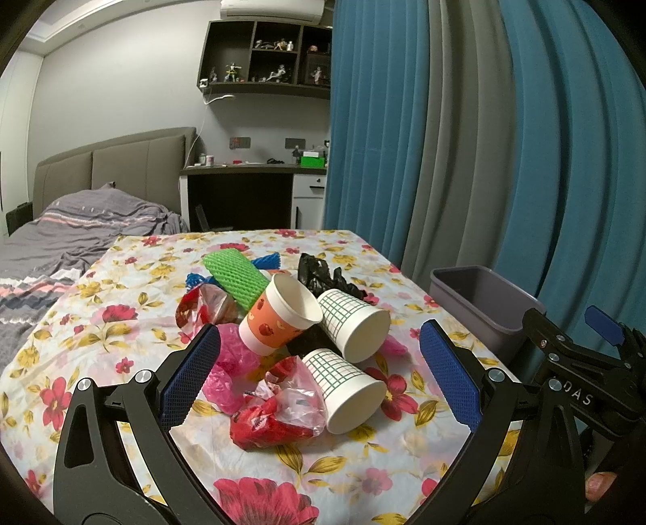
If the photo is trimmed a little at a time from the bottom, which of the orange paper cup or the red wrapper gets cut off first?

The red wrapper.

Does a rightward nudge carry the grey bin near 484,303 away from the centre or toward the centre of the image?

Away from the centre.

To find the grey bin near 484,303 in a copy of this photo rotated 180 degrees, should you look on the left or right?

Left.

